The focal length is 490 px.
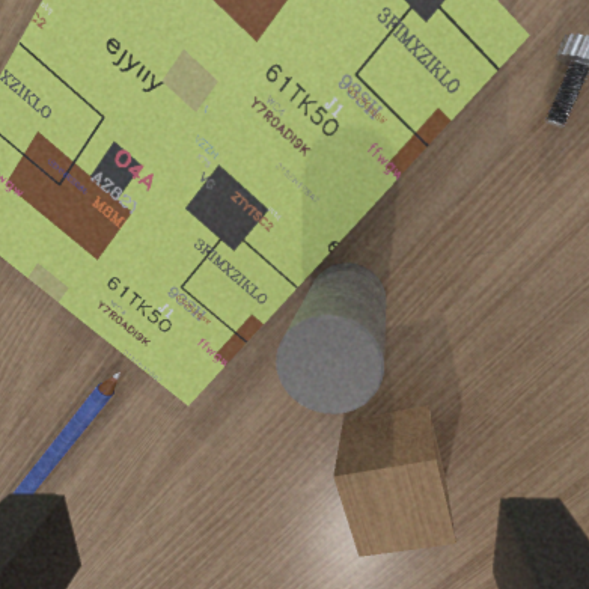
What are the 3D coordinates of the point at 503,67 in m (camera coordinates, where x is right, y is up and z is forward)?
(0.079, 0.086, 0.180)

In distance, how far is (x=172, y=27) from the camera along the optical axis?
0.585ft

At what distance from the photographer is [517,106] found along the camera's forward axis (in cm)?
18.2

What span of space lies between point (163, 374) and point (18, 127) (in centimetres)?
11.1

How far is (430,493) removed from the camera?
192 mm

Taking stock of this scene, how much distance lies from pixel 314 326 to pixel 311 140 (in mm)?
72

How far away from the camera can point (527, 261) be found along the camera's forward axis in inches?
7.80

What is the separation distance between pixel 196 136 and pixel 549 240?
0.146m

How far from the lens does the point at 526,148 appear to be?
18.6 cm

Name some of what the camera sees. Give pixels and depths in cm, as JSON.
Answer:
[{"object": "cylinder", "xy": [336, 342], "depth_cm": 15.1}, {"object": "book", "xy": [219, 106], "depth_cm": 18.3}, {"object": "bolt", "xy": [579, 64], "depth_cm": 16.4}, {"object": "pen", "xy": [68, 436], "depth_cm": 25.8}, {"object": "block", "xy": [393, 482], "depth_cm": 19.3}]

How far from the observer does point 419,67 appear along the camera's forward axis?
166 millimetres

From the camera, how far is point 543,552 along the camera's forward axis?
7.3 centimetres

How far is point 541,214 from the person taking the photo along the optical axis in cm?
19.2

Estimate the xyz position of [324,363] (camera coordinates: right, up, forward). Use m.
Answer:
(0.010, -0.022, 0.154)
